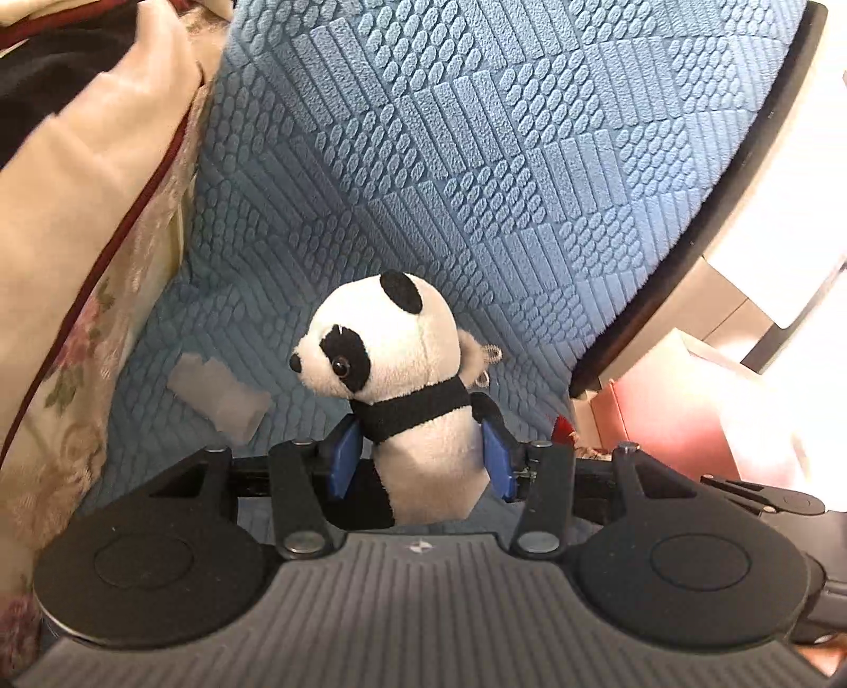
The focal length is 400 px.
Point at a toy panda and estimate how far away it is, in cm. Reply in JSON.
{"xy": [384, 345], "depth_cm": 13.4}
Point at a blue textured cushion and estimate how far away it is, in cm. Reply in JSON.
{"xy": [524, 156], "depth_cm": 23.9}
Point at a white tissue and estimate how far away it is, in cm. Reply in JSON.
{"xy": [210, 388], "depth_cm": 21.5}
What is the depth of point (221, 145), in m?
0.209
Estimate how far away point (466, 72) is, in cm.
20.0
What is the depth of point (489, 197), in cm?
26.1
